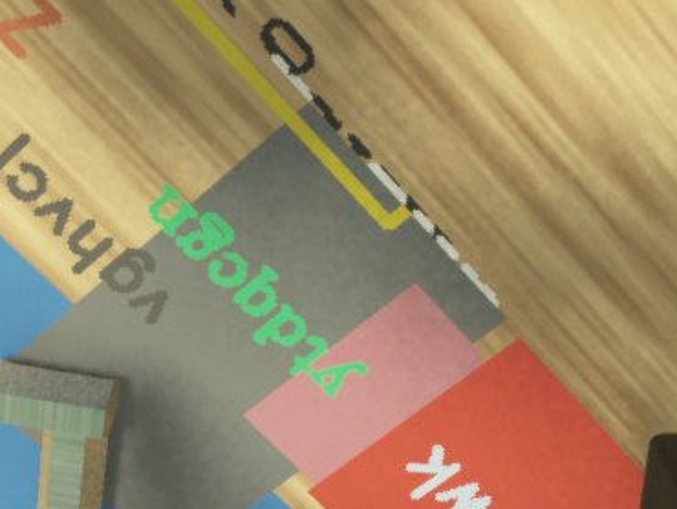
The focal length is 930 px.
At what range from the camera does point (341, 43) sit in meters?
0.12

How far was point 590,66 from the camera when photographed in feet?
0.40

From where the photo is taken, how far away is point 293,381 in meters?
0.14

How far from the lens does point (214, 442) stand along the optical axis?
149 millimetres

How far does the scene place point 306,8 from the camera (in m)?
0.12

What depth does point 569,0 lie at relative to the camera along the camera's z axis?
0.393ft

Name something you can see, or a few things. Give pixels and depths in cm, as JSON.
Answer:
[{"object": "hex key", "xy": [64, 469], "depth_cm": 14.1}]

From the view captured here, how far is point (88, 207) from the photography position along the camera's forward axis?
13.3 cm

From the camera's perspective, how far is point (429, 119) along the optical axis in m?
0.13
